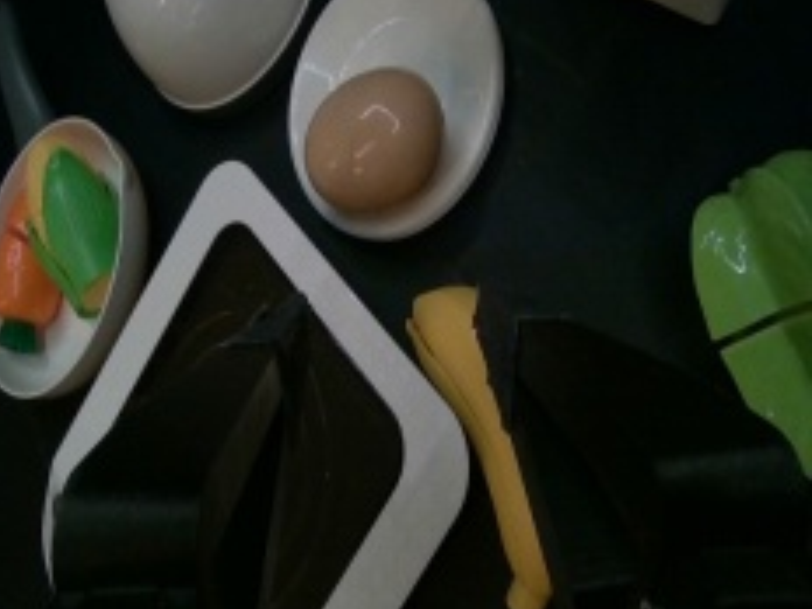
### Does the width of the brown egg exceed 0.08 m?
No

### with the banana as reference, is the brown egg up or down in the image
Up

